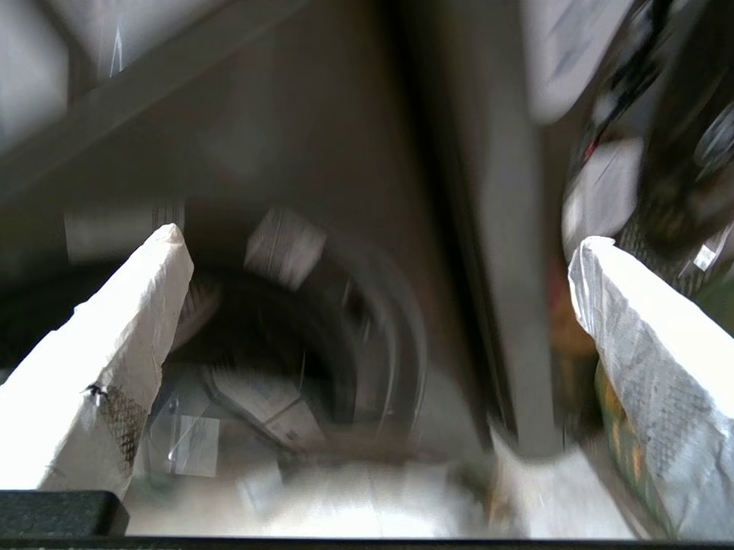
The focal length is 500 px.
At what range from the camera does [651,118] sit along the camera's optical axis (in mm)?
455

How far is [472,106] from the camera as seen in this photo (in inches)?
14.60

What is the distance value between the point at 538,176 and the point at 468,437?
0.461 m

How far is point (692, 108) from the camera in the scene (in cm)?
48.9

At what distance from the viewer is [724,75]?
485 mm

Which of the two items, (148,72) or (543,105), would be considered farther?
(543,105)

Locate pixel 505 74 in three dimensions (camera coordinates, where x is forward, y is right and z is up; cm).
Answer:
(35.0, 9.3, 13.8)

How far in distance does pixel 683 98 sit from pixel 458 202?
0.739 ft

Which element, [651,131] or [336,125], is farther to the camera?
[651,131]

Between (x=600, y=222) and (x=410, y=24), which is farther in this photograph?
(x=600, y=222)

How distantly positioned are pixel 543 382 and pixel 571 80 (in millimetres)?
495

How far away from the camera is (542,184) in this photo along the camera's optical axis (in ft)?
1.436

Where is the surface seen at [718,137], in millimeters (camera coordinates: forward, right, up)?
(548, 367, 144)

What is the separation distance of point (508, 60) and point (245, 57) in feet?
0.601

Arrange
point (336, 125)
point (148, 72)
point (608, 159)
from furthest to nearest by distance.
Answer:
point (608, 159) > point (336, 125) > point (148, 72)

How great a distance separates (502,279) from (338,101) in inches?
12.16

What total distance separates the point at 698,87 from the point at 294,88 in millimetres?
397

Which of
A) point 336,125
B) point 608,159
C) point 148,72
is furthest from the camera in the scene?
point 608,159

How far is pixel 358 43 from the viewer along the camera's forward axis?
0.973ft

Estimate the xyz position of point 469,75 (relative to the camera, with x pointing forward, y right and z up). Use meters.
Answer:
(0.351, 0.069, 0.138)

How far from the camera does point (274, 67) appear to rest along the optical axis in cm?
26.5

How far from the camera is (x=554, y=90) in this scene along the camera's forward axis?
369 mm

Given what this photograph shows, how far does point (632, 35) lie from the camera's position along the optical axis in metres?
0.375
